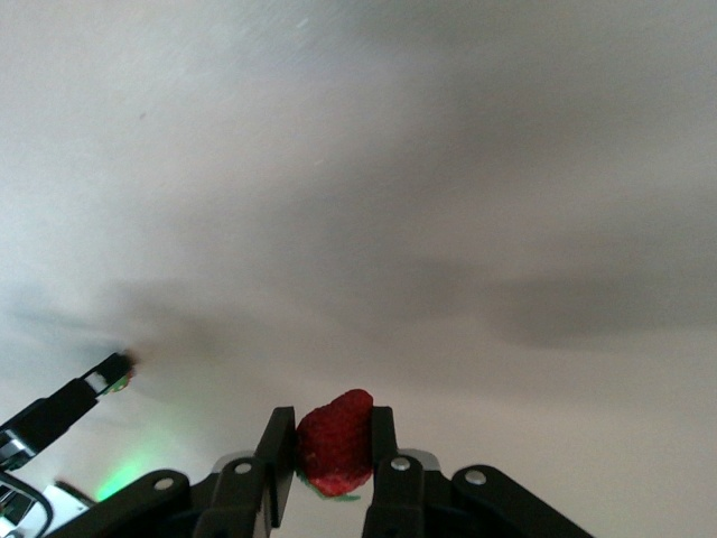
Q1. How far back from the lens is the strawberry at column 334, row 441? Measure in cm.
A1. 14.4 centimetres.

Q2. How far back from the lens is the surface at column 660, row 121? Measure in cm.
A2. 13.6 centimetres.

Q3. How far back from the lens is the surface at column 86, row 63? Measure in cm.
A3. 22.0 centimetres.

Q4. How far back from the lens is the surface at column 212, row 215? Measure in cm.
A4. 24.8 centimetres.

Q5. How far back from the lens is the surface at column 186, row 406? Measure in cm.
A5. 41.5 centimetres.

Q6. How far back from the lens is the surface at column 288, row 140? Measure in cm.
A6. 19.8 centimetres.

